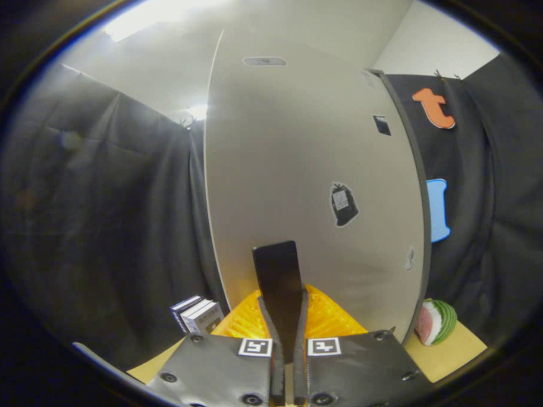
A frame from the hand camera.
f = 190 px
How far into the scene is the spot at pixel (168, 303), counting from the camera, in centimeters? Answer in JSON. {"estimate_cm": 71.5}
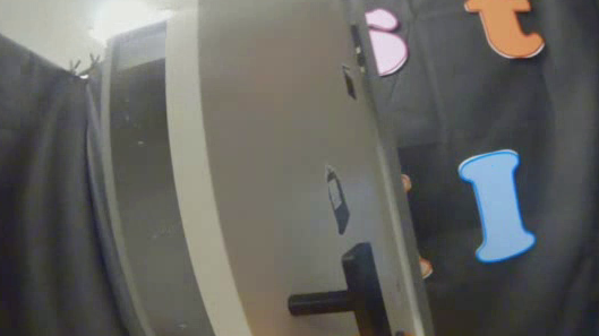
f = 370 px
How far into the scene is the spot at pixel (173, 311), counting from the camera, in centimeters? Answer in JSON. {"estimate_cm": 50.2}
